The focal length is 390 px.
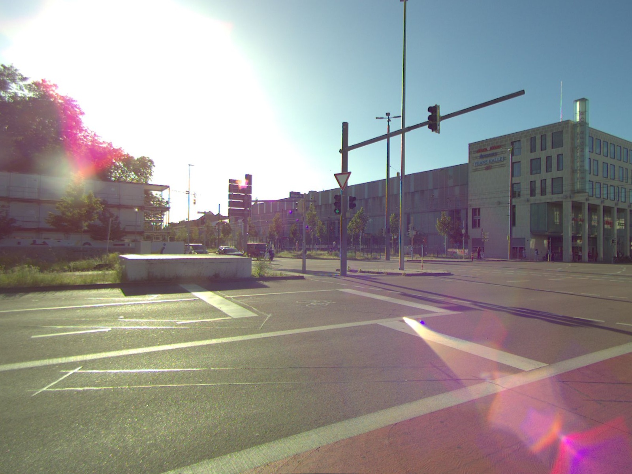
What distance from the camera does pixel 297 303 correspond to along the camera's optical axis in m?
8.42

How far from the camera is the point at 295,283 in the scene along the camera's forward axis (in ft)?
39.0

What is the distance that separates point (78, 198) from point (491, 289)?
25278mm

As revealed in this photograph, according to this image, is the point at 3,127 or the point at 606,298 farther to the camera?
the point at 3,127

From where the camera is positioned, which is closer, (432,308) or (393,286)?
(432,308)

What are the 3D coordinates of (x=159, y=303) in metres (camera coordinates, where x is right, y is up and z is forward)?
(-3.37, -1.38, 8.46)

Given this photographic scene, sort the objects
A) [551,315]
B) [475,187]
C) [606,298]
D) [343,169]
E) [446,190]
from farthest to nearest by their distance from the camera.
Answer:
1. [446,190]
2. [475,187]
3. [343,169]
4. [606,298]
5. [551,315]

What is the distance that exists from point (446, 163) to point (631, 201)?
112 feet

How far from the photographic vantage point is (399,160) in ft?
64.8

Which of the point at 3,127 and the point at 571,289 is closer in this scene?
the point at 571,289

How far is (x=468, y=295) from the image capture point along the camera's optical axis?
10473mm

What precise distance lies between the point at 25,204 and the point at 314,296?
43.3m

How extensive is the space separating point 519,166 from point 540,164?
349 cm

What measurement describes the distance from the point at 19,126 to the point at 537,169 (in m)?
72.0

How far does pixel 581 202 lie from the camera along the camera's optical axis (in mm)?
61904

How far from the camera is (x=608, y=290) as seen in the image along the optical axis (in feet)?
39.6

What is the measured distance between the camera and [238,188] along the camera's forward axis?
109 ft

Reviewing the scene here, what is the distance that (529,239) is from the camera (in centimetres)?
6408

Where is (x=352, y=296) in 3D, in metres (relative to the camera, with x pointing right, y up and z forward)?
(0.91, -1.42, 9.68)

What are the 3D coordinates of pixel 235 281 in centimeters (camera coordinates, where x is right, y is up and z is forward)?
(-259, -137, 1255)

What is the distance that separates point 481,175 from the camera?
233 feet

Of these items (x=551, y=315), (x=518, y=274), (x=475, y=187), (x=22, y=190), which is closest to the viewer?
(x=551, y=315)

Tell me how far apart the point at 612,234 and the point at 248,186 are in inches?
2639
